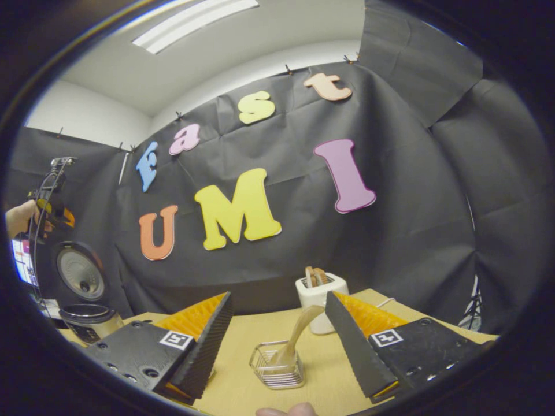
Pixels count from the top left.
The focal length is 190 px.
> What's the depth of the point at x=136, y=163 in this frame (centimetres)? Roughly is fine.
109 cm.
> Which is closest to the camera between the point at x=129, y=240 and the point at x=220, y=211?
The point at x=220, y=211.
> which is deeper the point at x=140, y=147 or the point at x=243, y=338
The point at x=140, y=147.
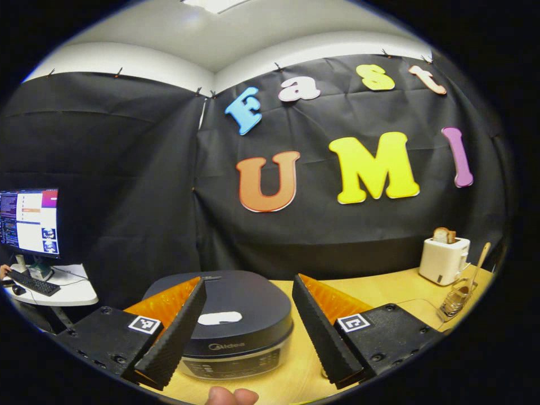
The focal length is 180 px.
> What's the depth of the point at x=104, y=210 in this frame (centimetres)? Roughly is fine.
59 cm.
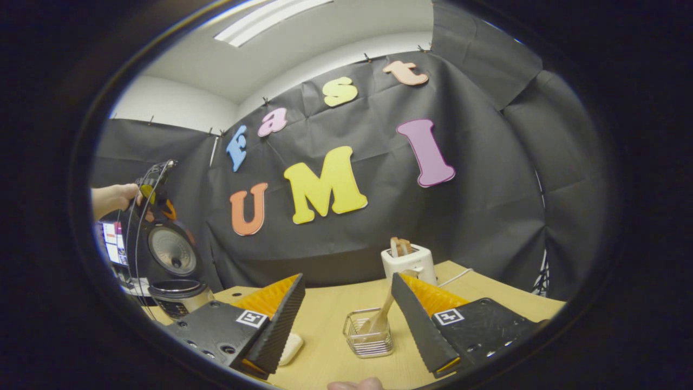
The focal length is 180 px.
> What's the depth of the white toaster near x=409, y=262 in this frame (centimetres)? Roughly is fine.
41 cm.
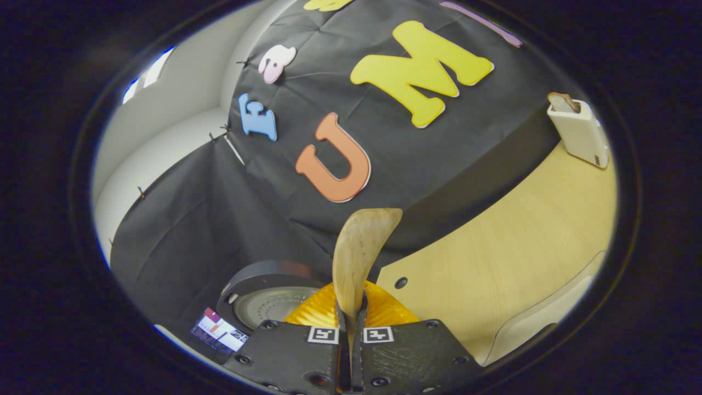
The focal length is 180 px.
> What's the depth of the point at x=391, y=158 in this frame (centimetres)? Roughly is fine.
55 cm.
